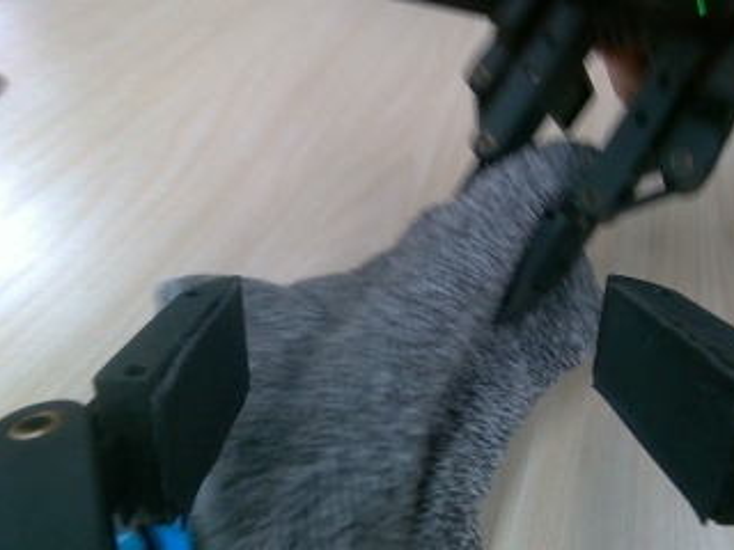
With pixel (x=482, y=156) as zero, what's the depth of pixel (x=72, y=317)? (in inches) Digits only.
1.8
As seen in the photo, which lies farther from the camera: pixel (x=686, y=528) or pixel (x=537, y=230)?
pixel (x=686, y=528)
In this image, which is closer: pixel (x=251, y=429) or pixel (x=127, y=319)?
pixel (x=251, y=429)
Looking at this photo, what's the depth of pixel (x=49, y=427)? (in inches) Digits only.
2.4
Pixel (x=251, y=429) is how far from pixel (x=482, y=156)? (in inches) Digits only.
4.3
